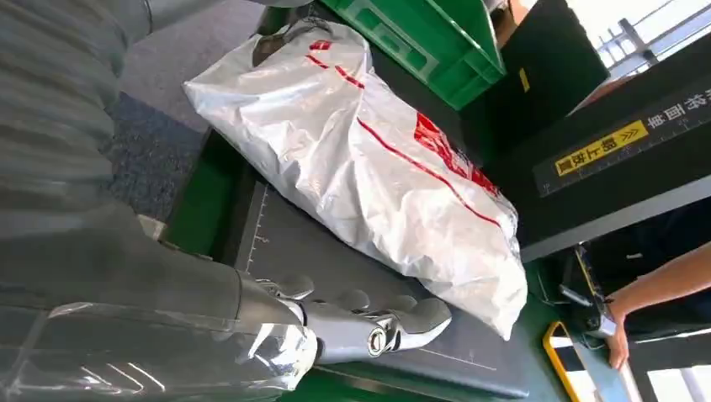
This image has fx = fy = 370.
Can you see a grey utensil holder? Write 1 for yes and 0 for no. 0
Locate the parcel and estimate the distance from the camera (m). (378, 160), 0.305 metres
